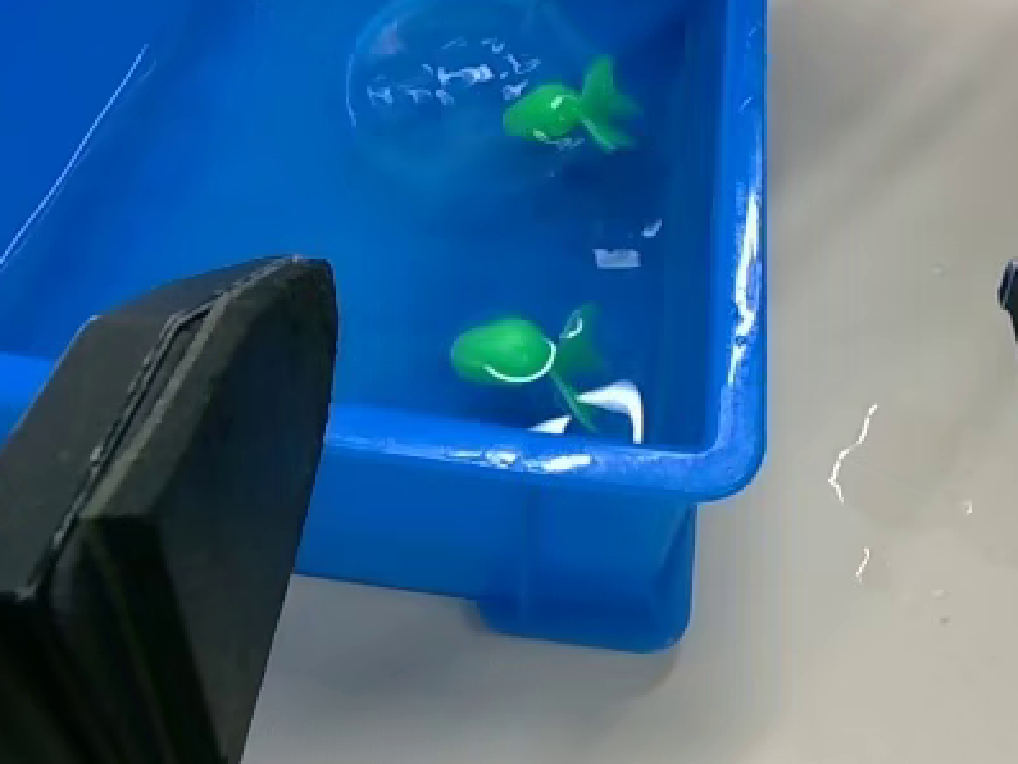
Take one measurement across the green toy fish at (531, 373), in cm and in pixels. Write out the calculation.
Real size ~ 3.1 cm
Endpoints: (467, 380), (597, 367)
Size in pixels = sqrt((597 - 467)**2 + (380 - 367)**2) = 131 px
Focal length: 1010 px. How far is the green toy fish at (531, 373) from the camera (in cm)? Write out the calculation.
Depth = focal length * real size / size in pixels = 1010 * 3.1 / 131 = 23.9 cm
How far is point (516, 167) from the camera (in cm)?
26.2
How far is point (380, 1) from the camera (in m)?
0.30
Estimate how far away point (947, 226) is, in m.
0.29
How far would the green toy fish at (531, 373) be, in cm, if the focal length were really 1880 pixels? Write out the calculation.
Depth = focal length * real size / size in pixels = 1880 * 3.1 / 131 = 44.5 cm
